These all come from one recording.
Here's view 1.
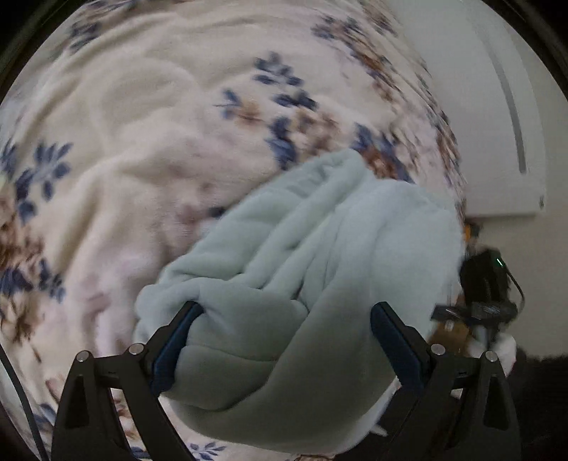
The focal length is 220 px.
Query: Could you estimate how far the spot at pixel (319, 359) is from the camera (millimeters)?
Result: 94 millimeters
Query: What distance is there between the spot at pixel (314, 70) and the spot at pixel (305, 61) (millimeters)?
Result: 17 millimeters
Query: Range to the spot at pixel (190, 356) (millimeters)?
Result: 81 millimeters
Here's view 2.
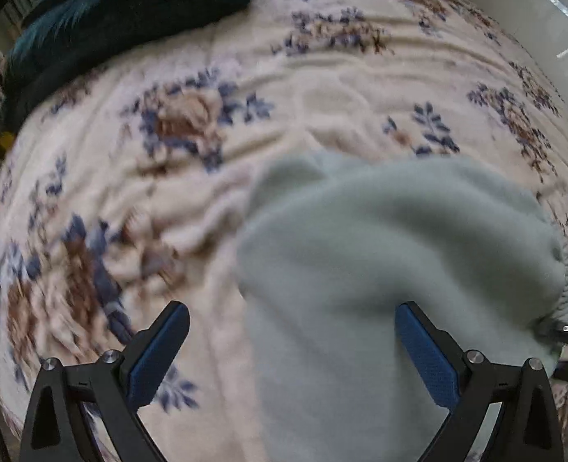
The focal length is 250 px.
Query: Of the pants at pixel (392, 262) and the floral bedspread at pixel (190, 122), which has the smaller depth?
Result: the pants
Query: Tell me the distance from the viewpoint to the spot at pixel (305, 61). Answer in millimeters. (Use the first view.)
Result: 203 millimeters
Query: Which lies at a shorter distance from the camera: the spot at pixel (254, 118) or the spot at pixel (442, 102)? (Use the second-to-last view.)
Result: the spot at pixel (254, 118)
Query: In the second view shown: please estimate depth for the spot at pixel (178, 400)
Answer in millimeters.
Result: 189 millimeters
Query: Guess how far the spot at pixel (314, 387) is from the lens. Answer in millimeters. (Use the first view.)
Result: 88 millimeters
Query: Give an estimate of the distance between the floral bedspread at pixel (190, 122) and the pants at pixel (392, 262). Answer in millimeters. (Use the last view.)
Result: 293 millimeters
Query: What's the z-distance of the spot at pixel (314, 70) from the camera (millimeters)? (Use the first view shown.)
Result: 211 millimeters
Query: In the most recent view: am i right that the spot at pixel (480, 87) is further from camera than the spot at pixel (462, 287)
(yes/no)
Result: yes
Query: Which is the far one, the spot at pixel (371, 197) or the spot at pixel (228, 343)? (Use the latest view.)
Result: the spot at pixel (228, 343)
